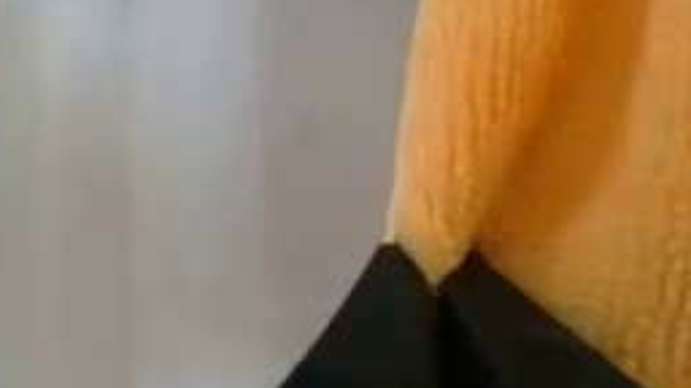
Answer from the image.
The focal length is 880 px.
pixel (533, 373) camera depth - 7 cm
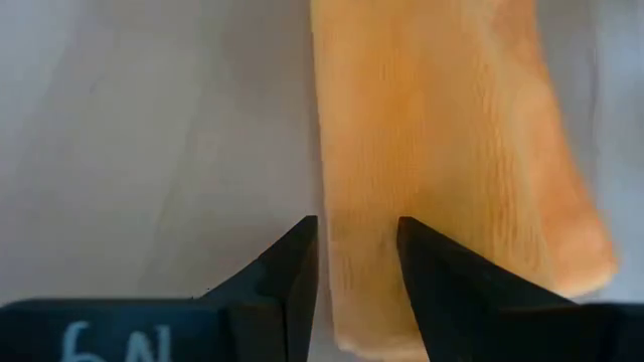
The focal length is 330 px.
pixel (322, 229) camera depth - 12 cm
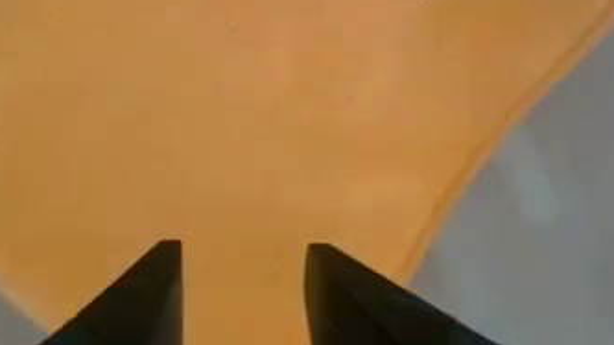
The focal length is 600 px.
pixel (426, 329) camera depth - 8 cm
